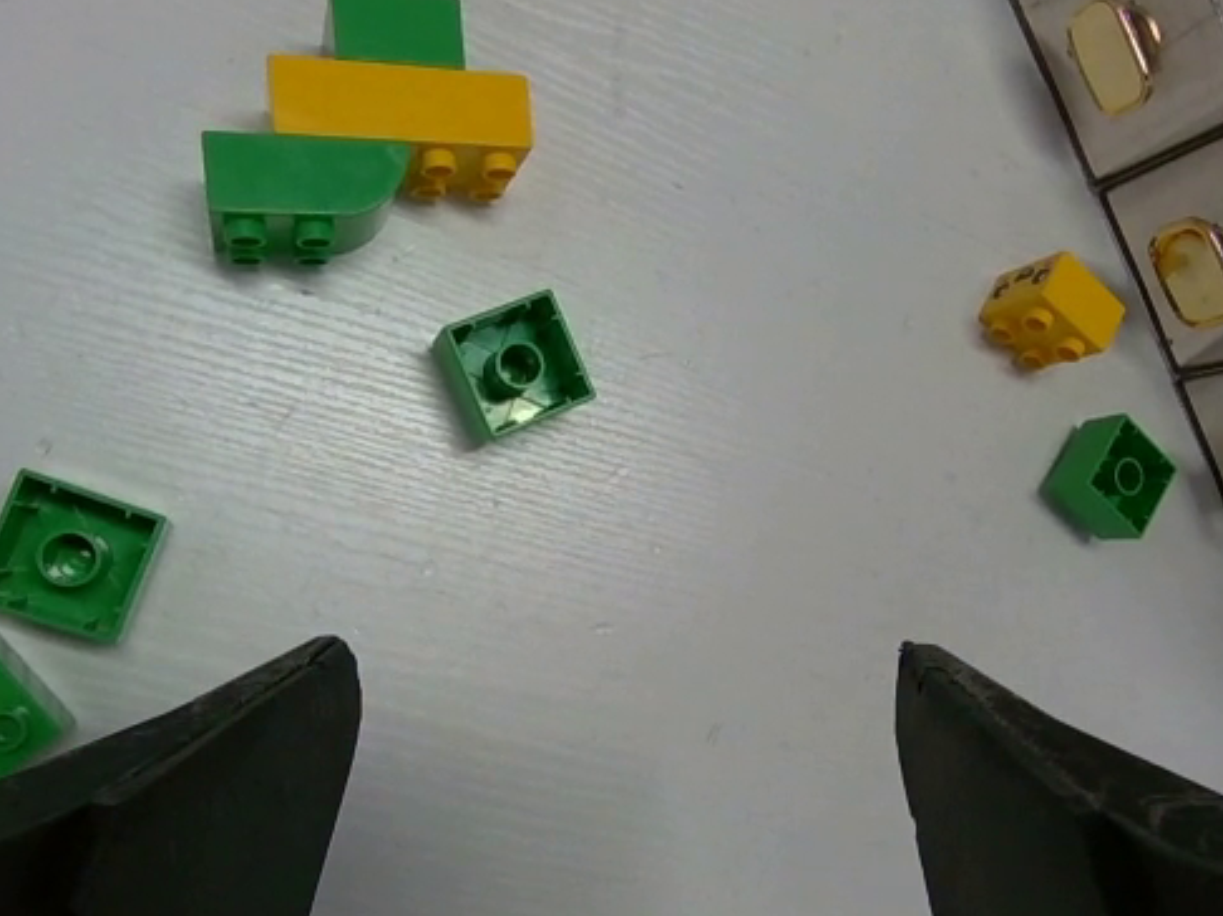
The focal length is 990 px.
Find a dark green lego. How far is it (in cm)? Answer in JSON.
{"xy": [69, 554], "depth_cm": 23.0}
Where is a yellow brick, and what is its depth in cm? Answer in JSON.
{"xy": [461, 117], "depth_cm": 24.8}
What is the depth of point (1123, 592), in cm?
36.9
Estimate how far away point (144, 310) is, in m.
0.25
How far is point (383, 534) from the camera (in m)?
0.27
